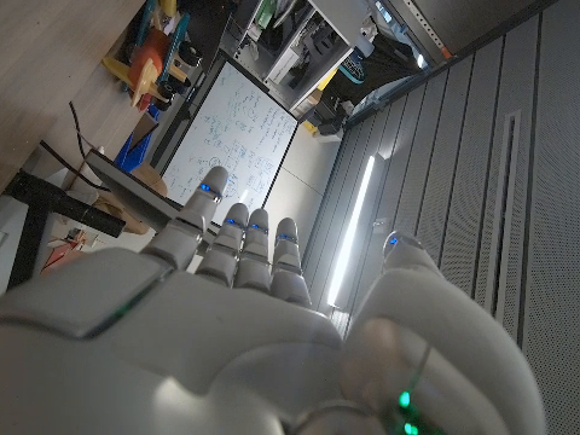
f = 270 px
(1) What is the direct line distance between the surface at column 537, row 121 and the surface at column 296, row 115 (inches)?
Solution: 72.0
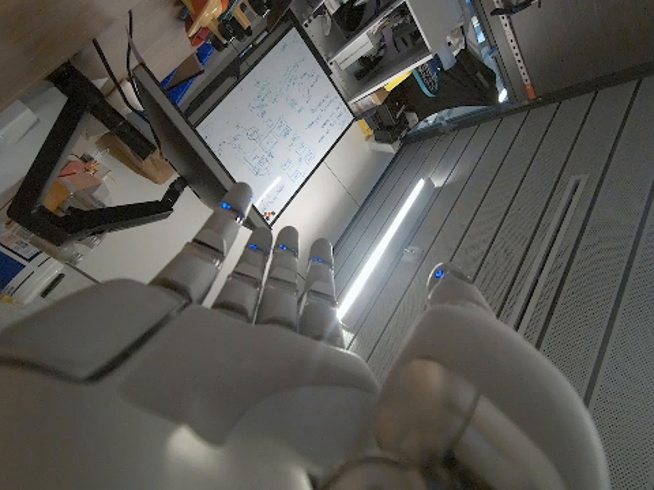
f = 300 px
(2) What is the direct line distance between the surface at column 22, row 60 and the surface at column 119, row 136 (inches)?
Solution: 6.6
